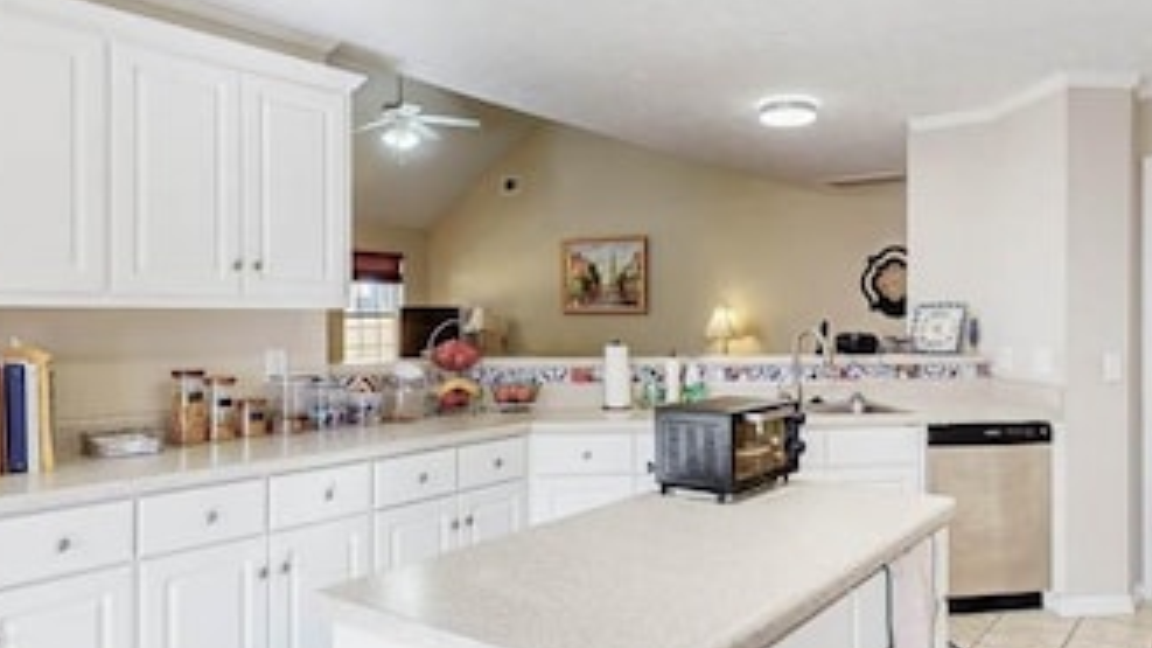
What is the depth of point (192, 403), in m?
2.996
